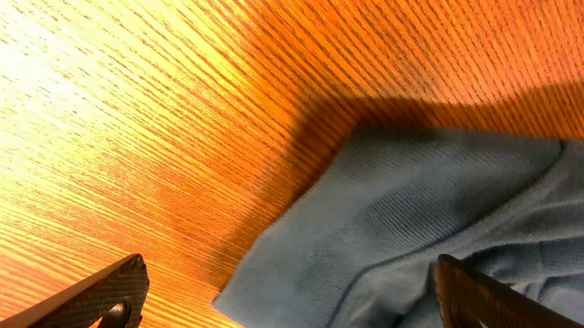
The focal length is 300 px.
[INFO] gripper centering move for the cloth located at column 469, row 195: right 8.0 centimetres and up 0.2 centimetres
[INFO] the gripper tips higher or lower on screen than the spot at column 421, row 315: higher
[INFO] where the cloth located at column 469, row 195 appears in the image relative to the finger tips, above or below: above
